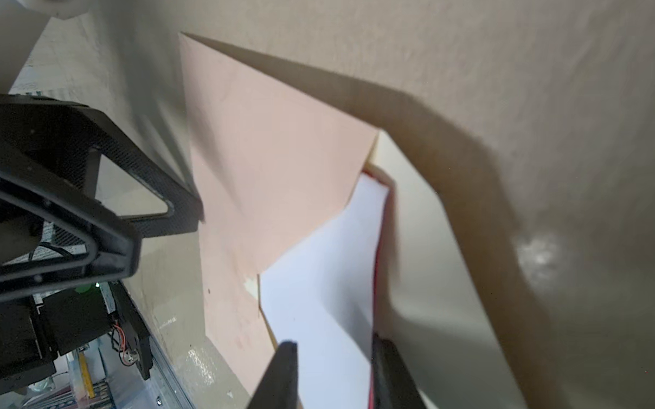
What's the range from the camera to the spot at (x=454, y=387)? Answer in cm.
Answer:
9.1 cm
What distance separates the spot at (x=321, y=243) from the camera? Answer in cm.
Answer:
11.2 cm
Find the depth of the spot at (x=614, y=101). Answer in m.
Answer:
0.050 m
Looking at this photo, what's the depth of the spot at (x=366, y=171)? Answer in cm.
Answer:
8.9 cm
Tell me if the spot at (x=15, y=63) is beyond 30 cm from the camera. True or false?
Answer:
false
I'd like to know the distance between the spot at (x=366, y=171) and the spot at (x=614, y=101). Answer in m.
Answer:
0.050 m
